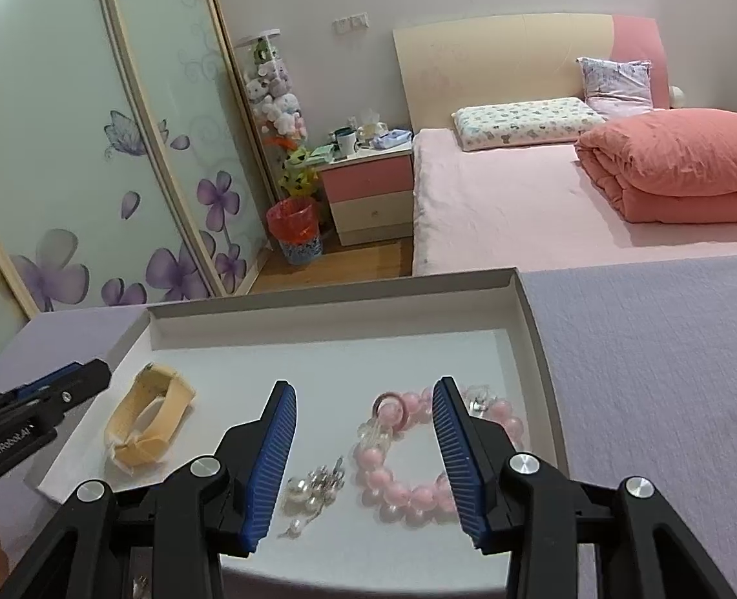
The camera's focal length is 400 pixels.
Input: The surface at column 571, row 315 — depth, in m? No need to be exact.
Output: 0.26 metres
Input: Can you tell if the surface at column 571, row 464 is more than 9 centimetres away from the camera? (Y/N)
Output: Y
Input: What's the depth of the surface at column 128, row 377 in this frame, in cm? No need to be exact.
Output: 30 centimetres
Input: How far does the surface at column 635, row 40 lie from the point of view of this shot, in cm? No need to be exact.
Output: 138 centimetres
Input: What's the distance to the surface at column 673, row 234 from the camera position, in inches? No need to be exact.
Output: 31 inches
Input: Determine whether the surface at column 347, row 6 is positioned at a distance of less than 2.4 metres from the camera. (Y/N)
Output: Y
